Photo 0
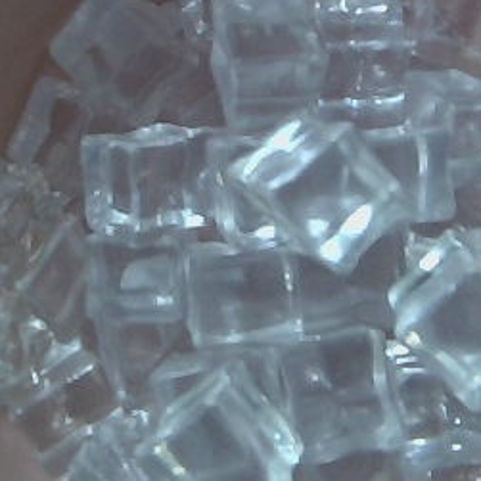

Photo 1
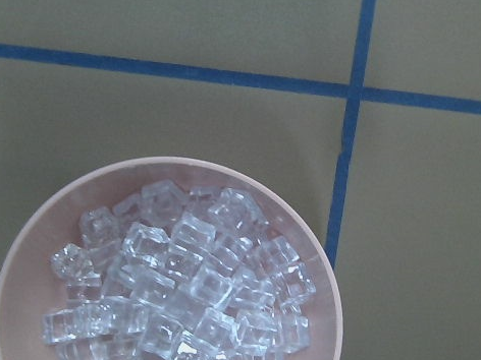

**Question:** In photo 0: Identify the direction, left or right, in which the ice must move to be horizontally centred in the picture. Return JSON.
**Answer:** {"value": "left"}

